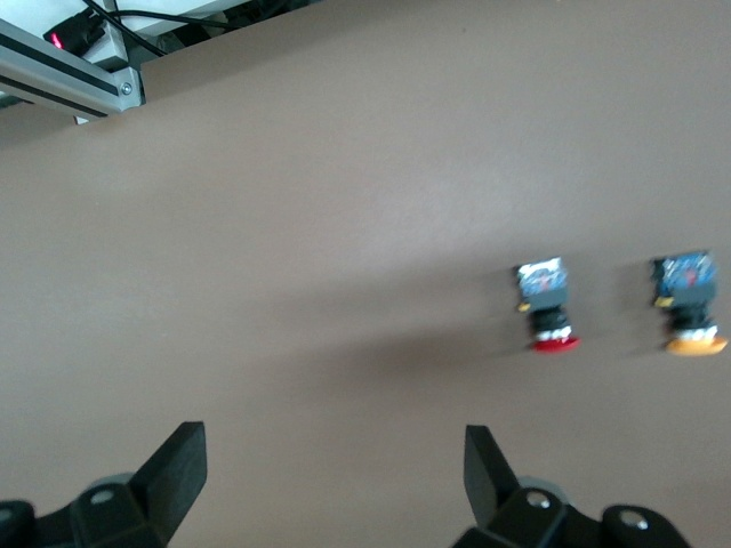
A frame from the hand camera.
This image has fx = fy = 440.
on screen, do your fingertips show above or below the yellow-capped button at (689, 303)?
below
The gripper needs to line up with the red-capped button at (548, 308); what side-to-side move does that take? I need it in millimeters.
right 164 millimeters
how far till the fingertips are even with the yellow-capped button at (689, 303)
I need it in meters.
roughly 0.184 meters
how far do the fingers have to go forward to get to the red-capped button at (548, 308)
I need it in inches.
roughly 8.1 inches
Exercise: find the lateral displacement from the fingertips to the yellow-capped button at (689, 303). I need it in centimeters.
right 26.7 centimeters
